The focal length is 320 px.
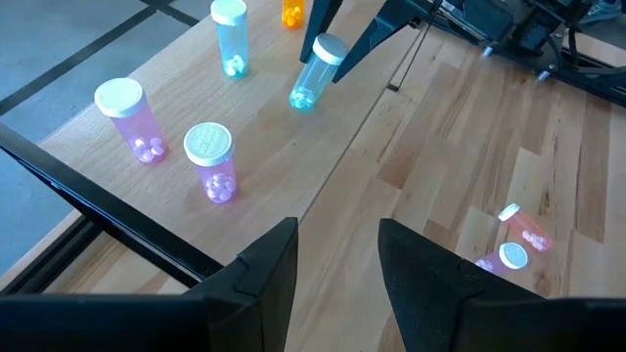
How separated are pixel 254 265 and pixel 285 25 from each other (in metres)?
0.316

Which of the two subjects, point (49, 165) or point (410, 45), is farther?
point (410, 45)

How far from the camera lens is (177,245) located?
0.174m

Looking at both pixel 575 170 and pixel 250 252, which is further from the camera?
pixel 575 170

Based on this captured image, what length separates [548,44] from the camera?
21.92 inches

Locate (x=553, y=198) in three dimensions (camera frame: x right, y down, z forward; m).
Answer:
(0.335, 0.027, 0.440)

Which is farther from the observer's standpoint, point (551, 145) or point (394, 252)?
point (551, 145)

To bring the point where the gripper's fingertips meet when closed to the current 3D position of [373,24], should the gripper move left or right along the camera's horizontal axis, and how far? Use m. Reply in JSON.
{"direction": "right", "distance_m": 0.033}

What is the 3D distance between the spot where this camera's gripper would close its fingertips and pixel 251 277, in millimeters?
50

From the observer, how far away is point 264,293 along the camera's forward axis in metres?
0.059

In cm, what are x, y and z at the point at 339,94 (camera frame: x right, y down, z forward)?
(2.3, -7.7, 29.1)

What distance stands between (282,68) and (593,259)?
1.480 feet

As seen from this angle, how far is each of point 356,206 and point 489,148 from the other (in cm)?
23.6

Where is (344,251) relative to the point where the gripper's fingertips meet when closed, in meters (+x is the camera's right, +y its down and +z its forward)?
(0.025, 0.066, 0.261)

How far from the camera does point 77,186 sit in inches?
7.21

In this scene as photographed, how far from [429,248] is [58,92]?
187.7 centimetres

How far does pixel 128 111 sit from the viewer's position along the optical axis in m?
0.184

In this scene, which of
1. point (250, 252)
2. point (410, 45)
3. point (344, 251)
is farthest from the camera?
point (344, 251)

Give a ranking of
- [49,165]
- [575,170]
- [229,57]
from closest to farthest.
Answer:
[49,165], [229,57], [575,170]

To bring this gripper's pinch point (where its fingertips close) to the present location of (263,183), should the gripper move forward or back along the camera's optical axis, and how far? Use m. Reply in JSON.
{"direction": "forward", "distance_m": 0.128}

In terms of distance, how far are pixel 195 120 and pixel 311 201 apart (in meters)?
0.117

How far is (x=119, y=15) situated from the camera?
174.7 cm

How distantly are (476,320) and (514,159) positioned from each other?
0.493 m

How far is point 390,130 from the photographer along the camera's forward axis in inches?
18.40

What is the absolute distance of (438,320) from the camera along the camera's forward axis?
0.068 meters

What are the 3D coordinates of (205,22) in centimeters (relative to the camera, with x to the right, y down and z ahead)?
(-11.0, -15.8, 31.8)

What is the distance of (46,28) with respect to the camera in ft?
5.353
